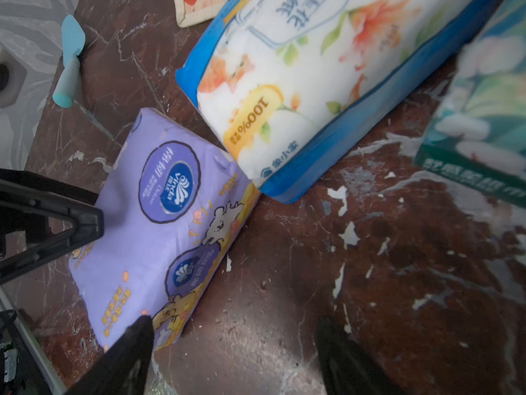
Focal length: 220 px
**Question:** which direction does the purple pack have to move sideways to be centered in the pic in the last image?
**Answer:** right

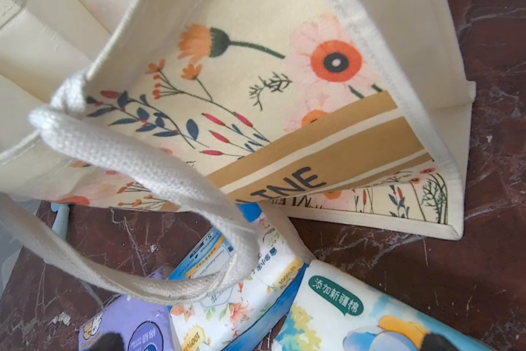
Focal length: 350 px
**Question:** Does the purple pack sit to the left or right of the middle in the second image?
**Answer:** left

